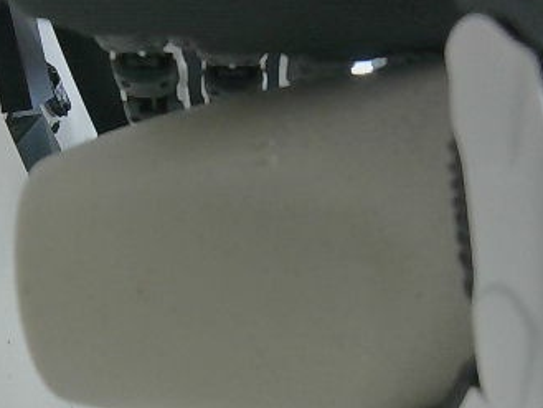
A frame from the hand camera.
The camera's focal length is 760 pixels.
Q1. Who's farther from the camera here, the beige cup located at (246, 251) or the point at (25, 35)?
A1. The point at (25, 35)

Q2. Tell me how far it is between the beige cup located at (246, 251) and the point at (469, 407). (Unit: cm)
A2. 3.6 centimeters

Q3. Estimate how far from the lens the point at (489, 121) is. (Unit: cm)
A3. 8.0 centimeters

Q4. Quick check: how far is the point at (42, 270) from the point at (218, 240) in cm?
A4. 3.2 centimeters

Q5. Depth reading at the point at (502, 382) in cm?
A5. 8.7 centimeters

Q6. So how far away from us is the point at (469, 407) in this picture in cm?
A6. 9.4 centimeters

